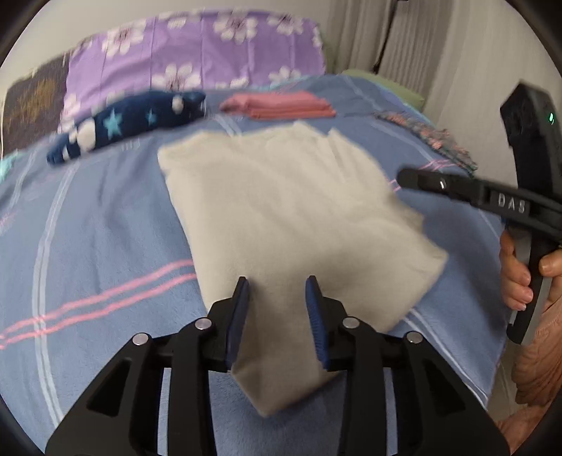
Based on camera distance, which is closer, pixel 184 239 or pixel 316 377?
pixel 316 377

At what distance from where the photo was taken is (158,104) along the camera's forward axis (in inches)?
11.75

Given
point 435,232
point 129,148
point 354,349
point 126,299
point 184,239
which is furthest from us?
point 129,148

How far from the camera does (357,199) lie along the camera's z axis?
0.206 m

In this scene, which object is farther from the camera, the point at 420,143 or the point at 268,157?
the point at 420,143

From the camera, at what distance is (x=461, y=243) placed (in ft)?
0.698

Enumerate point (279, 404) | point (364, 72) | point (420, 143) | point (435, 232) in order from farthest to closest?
point (364, 72), point (420, 143), point (435, 232), point (279, 404)

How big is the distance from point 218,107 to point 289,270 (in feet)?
1.907

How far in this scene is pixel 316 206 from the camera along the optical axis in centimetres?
19.4

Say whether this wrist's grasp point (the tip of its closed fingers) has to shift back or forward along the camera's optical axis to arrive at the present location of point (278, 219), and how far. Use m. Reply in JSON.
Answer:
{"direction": "forward", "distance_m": 0.042}

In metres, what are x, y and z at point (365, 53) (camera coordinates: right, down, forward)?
(0.576, -1.152, 0.985)

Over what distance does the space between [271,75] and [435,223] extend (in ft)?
3.579

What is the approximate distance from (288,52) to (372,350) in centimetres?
134.1

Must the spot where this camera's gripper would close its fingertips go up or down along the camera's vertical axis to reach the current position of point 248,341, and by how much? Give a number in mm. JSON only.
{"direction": "down", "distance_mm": 31}

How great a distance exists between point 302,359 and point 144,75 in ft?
3.711

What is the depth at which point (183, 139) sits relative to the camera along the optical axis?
302mm

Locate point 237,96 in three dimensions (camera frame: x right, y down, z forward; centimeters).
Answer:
(-8.9, -29.1, 40.9)

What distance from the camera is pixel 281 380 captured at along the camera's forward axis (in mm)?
99

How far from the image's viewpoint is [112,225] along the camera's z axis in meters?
0.170

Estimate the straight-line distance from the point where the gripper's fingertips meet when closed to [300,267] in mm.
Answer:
22

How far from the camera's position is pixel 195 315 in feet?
0.421

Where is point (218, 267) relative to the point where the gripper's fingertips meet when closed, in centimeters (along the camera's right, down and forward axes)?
(-3.8, -1.0, 0.3)

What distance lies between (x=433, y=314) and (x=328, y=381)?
0.116m

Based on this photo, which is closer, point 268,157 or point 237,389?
point 237,389

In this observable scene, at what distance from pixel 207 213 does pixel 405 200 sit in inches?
9.71

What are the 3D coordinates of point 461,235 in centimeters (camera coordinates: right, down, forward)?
(25.6, 1.1, 22.2)

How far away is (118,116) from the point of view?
0.289 m
